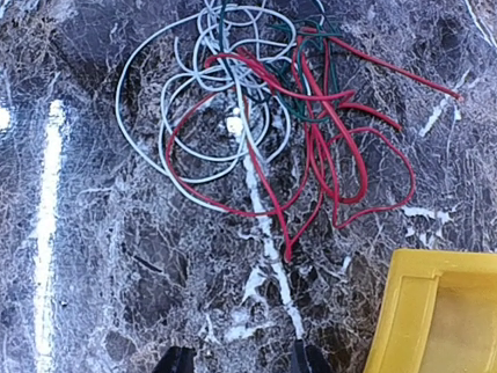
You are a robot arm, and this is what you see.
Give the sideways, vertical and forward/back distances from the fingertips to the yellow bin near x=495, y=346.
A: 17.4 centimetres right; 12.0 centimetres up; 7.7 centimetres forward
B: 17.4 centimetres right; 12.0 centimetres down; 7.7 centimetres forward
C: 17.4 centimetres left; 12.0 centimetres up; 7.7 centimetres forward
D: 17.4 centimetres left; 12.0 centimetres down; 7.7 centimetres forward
B
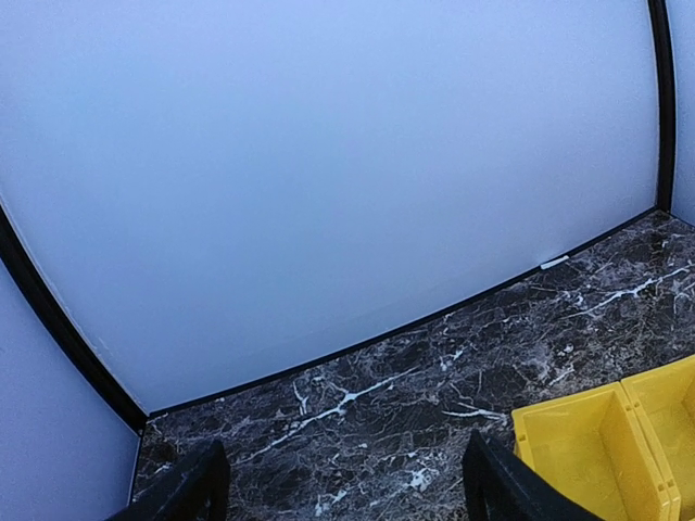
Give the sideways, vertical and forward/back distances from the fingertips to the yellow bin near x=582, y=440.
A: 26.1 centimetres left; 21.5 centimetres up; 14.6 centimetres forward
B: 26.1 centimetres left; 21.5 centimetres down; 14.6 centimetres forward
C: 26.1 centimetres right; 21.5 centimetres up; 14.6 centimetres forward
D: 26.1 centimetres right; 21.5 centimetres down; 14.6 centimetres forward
D
